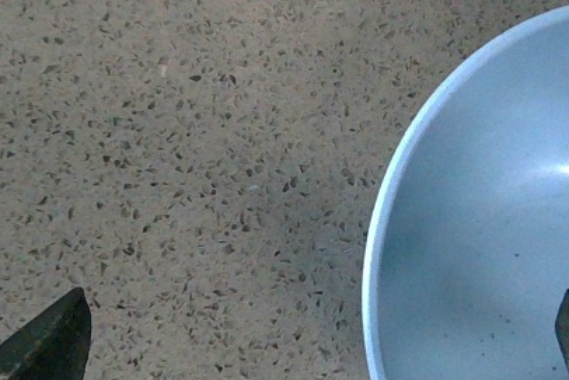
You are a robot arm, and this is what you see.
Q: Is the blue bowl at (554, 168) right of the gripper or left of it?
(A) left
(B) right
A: (B) right
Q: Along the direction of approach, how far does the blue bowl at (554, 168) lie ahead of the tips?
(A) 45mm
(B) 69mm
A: (B) 69mm
